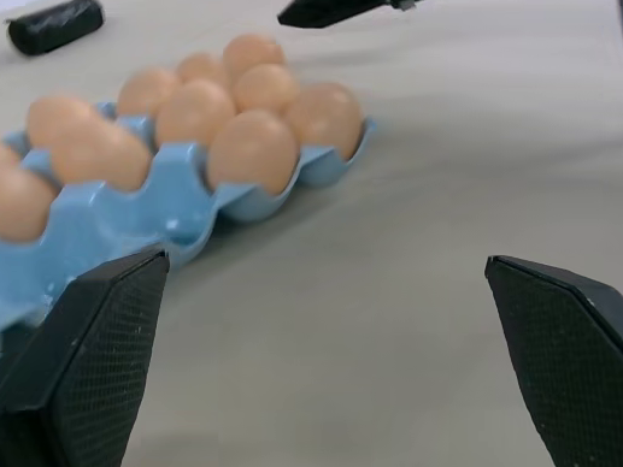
The carton @ column 170, row 218 from the spot at column 89, row 302, distance?
About 14.7 cm

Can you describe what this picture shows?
A robot gripper's two dark fingers are spread apart over a pale grey surface, with a light blue tray of brown eggs on the left and dark objects near the top edge.

how far is the spot at column 613, row 293 from the spot at column 254, row 262 in real life
About 16.6 cm

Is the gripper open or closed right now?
The gripper is open, with a wide gap between its two dark fingers.

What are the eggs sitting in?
A light blue egg tray

